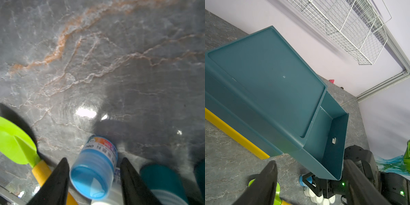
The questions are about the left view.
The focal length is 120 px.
Report fingertip-to-blue paint can at [93, 174] range. Measure in inches.
=> Approximately 0.5 inches
